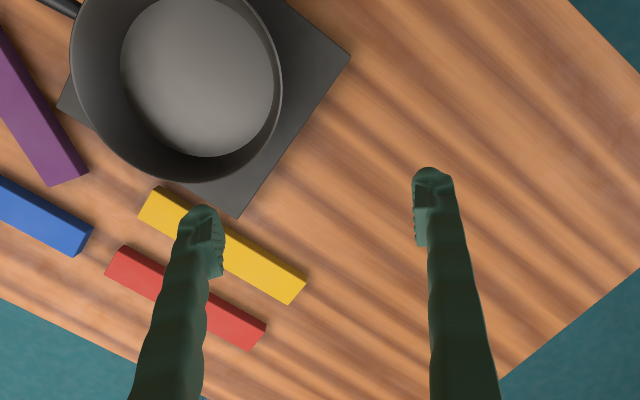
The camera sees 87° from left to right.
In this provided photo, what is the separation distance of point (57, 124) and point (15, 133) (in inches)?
1.65

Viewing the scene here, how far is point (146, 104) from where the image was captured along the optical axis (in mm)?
342

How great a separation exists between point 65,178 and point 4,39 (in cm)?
14.9

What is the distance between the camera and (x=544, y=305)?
0.469 metres

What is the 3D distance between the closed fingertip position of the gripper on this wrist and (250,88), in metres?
0.211

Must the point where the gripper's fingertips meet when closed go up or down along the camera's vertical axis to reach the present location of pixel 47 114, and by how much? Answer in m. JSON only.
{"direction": "up", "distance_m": 0.097}

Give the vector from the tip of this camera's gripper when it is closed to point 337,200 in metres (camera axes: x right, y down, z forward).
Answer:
(0.024, -0.003, 0.240)

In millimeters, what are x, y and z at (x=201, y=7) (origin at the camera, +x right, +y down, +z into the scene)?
(-110, -178, 311)

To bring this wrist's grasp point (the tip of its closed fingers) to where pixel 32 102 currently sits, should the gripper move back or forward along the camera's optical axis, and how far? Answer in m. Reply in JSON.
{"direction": "forward", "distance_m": 0.182}

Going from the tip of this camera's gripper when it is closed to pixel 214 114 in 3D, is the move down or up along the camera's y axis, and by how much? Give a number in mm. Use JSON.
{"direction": "up", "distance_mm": 92}

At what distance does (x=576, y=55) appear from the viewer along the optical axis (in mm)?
354

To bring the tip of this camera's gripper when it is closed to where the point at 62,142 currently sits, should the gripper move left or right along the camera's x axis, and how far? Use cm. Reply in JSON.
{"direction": "left", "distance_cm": 28.5}

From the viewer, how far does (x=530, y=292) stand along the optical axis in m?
0.461

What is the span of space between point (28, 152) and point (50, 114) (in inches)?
1.97

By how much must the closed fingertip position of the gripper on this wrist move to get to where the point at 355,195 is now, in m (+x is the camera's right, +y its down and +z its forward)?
(0.046, -0.009, 0.238)

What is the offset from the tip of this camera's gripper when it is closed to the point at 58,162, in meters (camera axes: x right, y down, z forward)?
(-0.293, -0.046, 0.205)

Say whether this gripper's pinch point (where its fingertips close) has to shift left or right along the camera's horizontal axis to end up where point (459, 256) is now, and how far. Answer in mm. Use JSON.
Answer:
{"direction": "right", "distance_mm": 43}

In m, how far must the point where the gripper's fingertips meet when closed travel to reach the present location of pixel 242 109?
0.210

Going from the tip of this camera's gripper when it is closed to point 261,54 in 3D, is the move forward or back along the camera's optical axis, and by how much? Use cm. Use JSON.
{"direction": "forward", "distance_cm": 15.2}

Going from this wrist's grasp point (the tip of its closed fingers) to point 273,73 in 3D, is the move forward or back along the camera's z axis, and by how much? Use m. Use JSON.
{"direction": "forward", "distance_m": 0.150}
